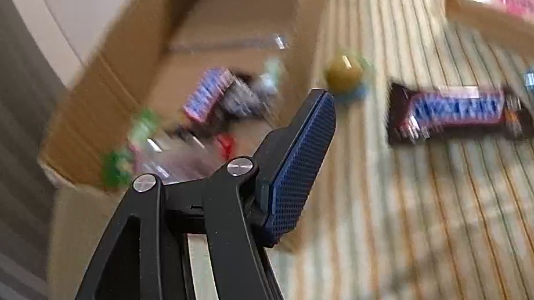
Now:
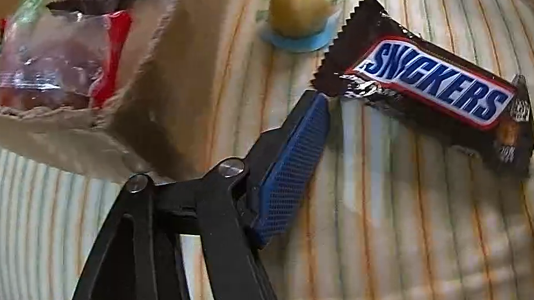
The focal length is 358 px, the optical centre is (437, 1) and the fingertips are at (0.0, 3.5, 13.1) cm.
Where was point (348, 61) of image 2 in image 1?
[398, 118]
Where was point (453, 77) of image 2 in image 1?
[466, 102]
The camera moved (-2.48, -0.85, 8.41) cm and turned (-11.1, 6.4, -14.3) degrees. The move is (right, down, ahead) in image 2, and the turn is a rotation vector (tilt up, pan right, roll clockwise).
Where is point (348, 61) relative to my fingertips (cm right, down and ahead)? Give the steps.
In image 1: (398, 118)
Lens distortion: too large to triangulate
Estimated depth ≈ 12.4 cm
Right of the camera = (x − centre x) × depth / focal length = (348 − 437) × 12.4 / 358 = -3.1 cm
Down from the camera = (y − centre y) × depth / focal length = (61 − 1) × 12.4 / 358 = 2.1 cm
From the fingertips = (right, down, depth) − fingertips = (-3.1, 2.1, 12.4) − (0.0, 3.5, 13.1) = (-3.1, -1.4, -0.7) cm
If I closed now, would that point be between the fingertips? maybe
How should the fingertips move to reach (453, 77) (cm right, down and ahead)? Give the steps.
In image 1: (466, 102)
Lens distortion: small
Corrected for the turn = (466, 102) rotated by (11.1, -6.4, 14.3) degrees = (409, 30)
Disparity in y = 30 − 77 = -47 px
Pixels from centre = 30 − 1 = 29 px
Depth = (focal length × move down − pixels from centre × move ahead) / disparity = (358 × (-0.85) − 29 × 8.41) / (-47) = (-304.3 − 243.89) / (-47) = -548.19 / (-47) = 11.7 cm
Right of the camera = (x − centre x) × depth / focal length = (453 − 437) × 11.7 / 358 = 0.5 cm
Down from the camera = (y − centre y) × depth / focal length = (77 − 1) × 11.7 / 358 = 2.5 cm
From the fingertips = (right, down, depth) − fingertips = (0.5, 2.5, 11.7) − (0.0, 3.5, 13.1) = (0.5, -1.0, -1.4) cm
If I closed now, would that point be between the fingertips? maybe
